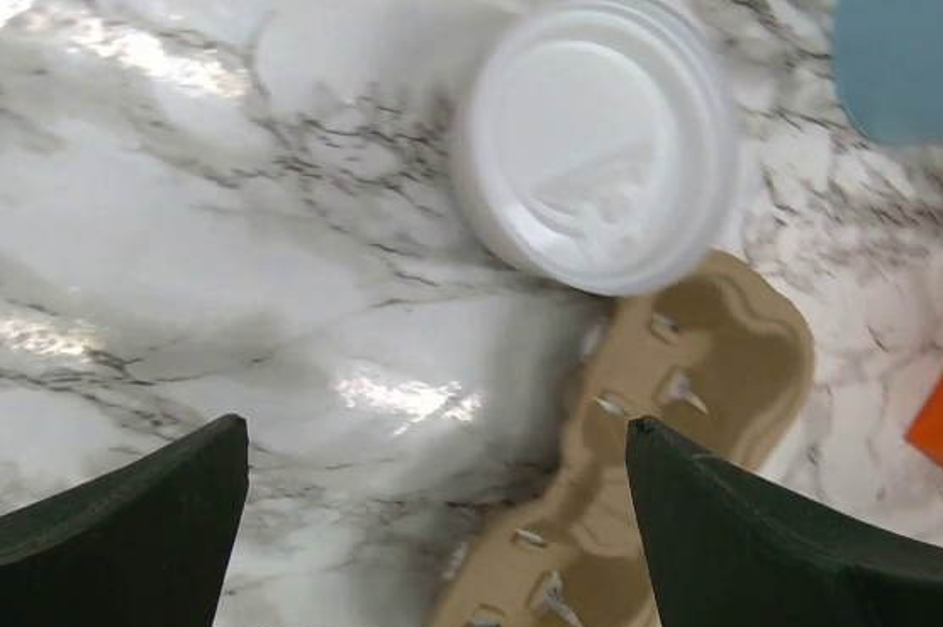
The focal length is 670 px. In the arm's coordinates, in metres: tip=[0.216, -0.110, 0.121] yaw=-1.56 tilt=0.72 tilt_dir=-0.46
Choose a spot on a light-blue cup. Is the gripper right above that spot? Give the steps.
Light-blue cup: pixel (920, 16)
Where the gripper would land: (340, 329)
Error right in the picture ≈ 0.224 m
Error up in the picture ≈ 0.116 m
Picture right, in the arm's axes = (cos(yaw), sin(yaw)) = (cos(-1.56), sin(-1.56)) = (0.011, -1.000)
Picture up, in the arm's axes = (-sin(yaw), cos(yaw)) = (1.000, 0.011)
Move = error right × picture right + error up × picture up = 0.224 × (0.011, -1.000) + 0.116 × (1.000, 0.011) = (0.118, -0.223) m
Goal = tip + move = (0.216, -0.110) + (0.118, -0.223) = (0.334, -0.333) m
Length of the move = √(0.118² + (-0.223)²) = 0.252 m
Lined up (within 0.02 m)? 0.252 ≥ 0.02, so no
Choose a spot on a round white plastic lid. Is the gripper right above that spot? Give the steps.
Round white plastic lid: pixel (599, 153)
Where the gripper would land: (340, 329)
Error right in the picture ≈ 0.079 m
Error up in the picture ≈ 0.062 m
Picture right, in the arm's axes = (cos(yaw), sin(yaw)) = (cos(-1.56), sin(-1.56)) = (0.011, -1.000)
Picture up, in the arm's axes = (-sin(yaw), cos(yaw)) = (1.000, 0.011)
Move = error right × picture right + error up × picture up = 0.079 × (0.011, -1.000) + 0.062 × (1.000, 0.011) = (0.063, -0.078) m
Goal = tip + move = (0.216, -0.110) + (0.063, -0.078) = (0.279, -0.188) m
Length of the move = √(0.063² + (-0.078)²) = 0.100 m
Lined up (within 0.02 m)? 0.100 ≥ 0.02, so no
